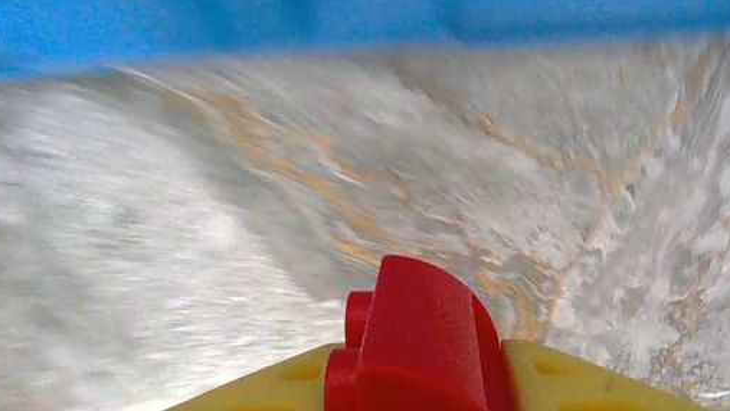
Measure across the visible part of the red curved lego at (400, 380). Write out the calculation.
Real size ≈ 2.4 cm
Opposite edges: (326, 380), (507, 380)
Size in the image = 507 − 326 = 181 px
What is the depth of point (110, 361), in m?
0.172
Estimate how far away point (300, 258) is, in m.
0.168
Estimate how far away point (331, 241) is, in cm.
16.7
